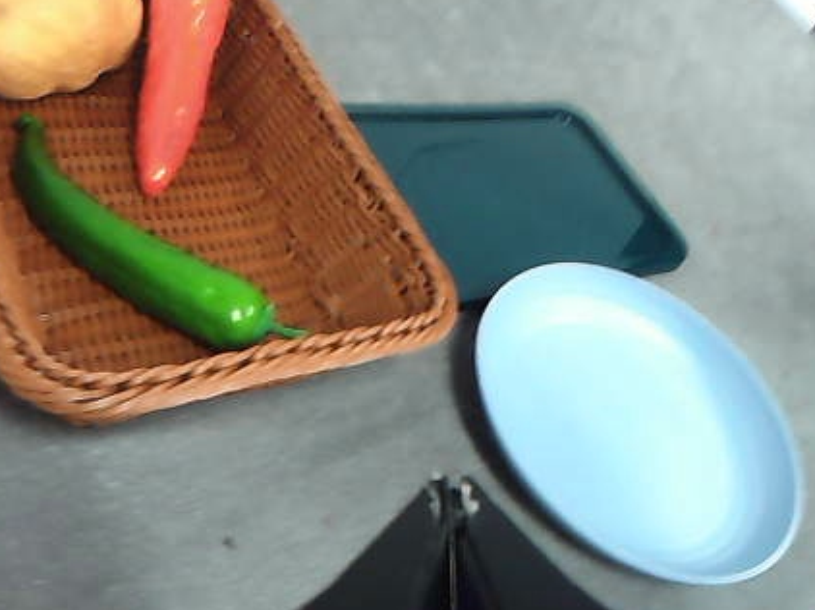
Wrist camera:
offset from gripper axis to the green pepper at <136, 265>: Left: 135mm, down: 34mm.
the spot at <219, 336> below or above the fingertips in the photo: Above.
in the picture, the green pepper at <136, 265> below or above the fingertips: Above.
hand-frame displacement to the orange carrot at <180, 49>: Left: 137mm, up: 49mm, forward: 348mm.
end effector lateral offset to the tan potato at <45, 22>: Left: 187mm.
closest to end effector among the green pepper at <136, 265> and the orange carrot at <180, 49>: The green pepper.
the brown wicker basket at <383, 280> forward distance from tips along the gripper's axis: 283mm.
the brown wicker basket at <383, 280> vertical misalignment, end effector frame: Down: 52mm.
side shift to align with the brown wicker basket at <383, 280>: Left: 33mm.
